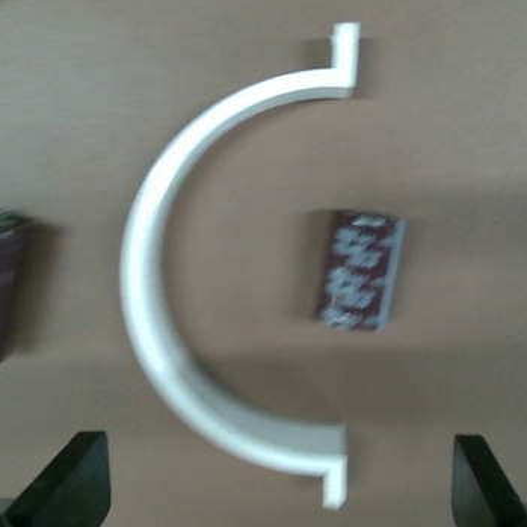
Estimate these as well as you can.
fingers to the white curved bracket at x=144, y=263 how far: 10.9 centimeters
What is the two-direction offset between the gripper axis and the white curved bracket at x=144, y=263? left: 6.0 centimeters / up: 4.8 centimeters
